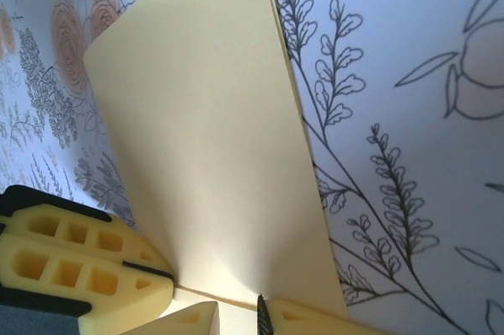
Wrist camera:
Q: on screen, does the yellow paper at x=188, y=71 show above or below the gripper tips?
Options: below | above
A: above
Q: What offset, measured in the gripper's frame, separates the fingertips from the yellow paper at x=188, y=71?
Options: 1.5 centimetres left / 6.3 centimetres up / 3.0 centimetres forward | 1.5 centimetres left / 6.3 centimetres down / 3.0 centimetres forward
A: 1.5 centimetres left / 6.3 centimetres up / 3.0 centimetres forward
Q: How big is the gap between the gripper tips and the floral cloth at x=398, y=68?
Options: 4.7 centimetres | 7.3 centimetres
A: 7.3 centimetres
